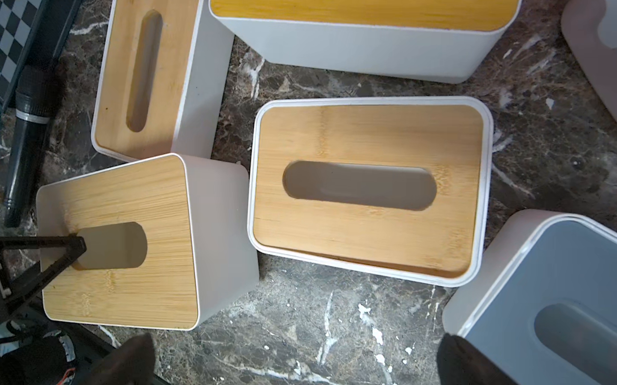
Need depth of the spot at pixel (240, 18) from the camera. Answer in mm. No need to be exact.
Answer:
210 mm
Let me check the distance from the spot at pixel (583, 239) to the grey-lid box seen at (597, 322). Answer in mm. No need to be exact.
Answer:
47 mm
What distance is the spot at pixel (423, 203) from the camera at? Answer in mm. No need to be exact.
Answer:
211 mm
Which is closest to the camera between the spot at pixel (493, 158) and the grey-lid box seen at (597, 322)?
Answer:
the grey-lid box seen at (597, 322)
Checking: how far is the spot at pixel (538, 108) from my camera right now? Answer in mm. No need to be exact.
Answer:
239 mm
So how far away from us is the spot at pixel (351, 74) in this picture? Answer in mm. No need to be exact.
Answer:
282 mm
Estimate the distance from the camera to the spot at pixel (583, 239). Answer in mm. No need to be exact.
Answer:
185 mm
Find the depth of the spot at pixel (594, 368). Answer in mm. No need to be exact.
Answer:
186 mm
